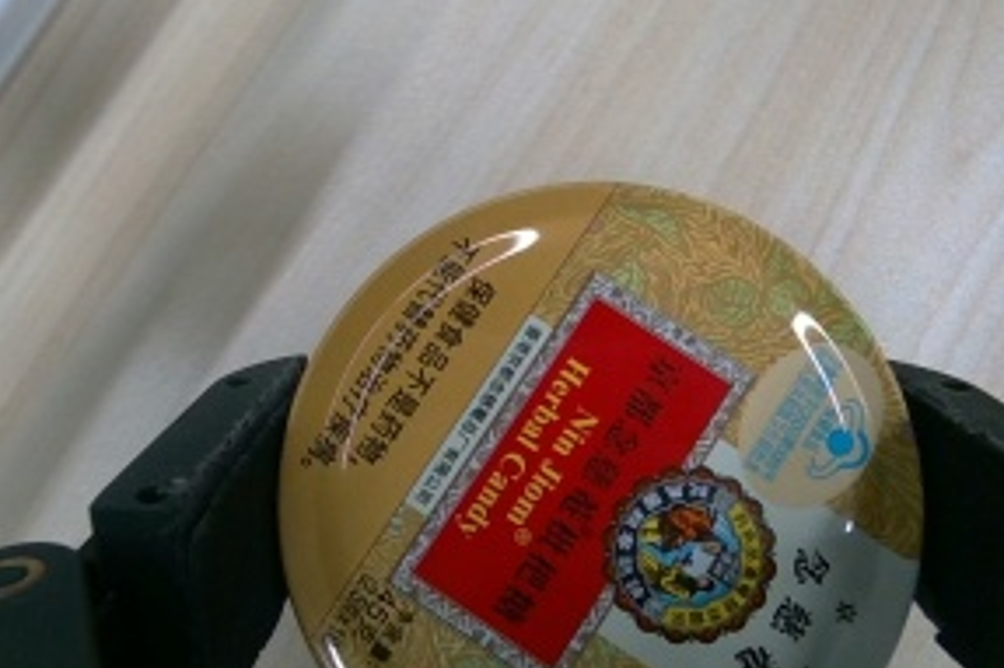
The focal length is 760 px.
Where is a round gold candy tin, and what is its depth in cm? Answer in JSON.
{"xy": [603, 463], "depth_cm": 7.7}
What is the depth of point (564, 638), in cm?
7.5
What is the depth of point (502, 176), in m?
0.138
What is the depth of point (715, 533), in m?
0.076
